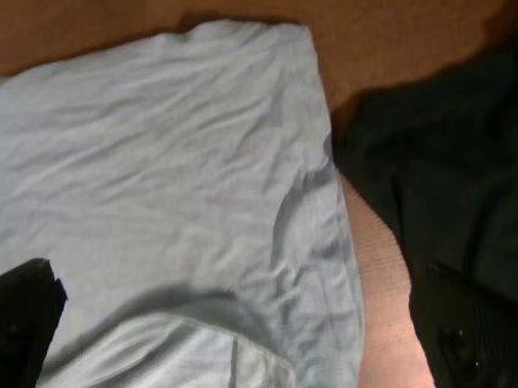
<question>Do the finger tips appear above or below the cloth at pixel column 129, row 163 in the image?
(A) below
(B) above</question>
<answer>A</answer>
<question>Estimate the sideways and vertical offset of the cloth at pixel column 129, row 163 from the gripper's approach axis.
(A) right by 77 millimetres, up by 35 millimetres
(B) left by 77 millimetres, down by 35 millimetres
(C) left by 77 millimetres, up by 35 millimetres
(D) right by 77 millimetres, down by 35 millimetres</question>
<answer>B</answer>
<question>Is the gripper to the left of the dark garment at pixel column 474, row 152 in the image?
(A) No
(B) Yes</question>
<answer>B</answer>
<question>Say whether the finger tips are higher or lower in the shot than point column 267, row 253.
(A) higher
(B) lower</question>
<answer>B</answer>
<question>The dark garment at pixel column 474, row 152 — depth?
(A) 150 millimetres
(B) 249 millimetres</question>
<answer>B</answer>
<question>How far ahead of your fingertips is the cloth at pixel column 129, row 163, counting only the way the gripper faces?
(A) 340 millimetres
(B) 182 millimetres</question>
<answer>B</answer>
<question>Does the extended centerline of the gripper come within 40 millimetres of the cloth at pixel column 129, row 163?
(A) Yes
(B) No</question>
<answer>B</answer>
